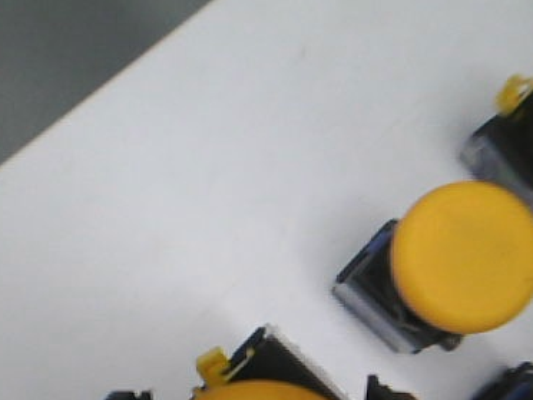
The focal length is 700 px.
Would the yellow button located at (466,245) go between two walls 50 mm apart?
yep
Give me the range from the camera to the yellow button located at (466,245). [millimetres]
176
